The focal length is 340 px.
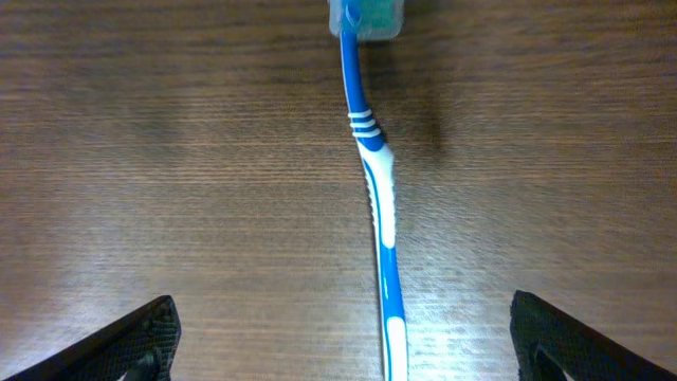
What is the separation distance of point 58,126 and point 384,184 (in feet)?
0.426

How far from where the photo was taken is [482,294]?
14.4cm

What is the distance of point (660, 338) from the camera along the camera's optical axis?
145 mm

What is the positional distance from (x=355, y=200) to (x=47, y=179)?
0.127m

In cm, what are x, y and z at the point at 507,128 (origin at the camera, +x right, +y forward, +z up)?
(6.4, 12.7, 2.2)

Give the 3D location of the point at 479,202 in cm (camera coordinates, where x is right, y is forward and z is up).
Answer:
(5.6, 13.4, -0.5)

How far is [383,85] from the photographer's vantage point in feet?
0.410

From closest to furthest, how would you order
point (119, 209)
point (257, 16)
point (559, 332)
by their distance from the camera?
point (559, 332), point (257, 16), point (119, 209)

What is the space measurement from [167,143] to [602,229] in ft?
0.573

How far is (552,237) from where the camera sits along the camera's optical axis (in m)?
0.136

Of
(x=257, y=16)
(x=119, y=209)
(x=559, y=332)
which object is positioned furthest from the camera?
(x=119, y=209)

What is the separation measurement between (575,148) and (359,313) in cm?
10.8

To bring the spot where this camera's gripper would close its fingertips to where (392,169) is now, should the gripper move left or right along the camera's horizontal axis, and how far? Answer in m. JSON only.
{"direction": "right", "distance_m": 0.022}

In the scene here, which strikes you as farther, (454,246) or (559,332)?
(454,246)

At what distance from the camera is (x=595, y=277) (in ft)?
0.458

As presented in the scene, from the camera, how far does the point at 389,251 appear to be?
133 mm

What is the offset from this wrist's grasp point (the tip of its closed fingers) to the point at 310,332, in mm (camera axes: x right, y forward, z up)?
(-11, 57, -29)

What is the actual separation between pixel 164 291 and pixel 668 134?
0.209 meters

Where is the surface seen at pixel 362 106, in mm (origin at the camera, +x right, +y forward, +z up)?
(9, 117, 28)

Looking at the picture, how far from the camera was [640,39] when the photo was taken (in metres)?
0.118

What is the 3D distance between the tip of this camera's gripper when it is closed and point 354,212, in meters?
0.050

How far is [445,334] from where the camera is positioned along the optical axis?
14.9 cm

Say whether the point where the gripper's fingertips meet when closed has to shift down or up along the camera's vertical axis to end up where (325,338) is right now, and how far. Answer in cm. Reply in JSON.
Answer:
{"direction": "down", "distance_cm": 3.1}

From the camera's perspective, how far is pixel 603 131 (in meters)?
0.125

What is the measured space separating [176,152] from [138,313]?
0.237 ft

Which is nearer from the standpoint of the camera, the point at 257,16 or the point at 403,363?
the point at 257,16

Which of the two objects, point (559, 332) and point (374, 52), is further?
point (374, 52)
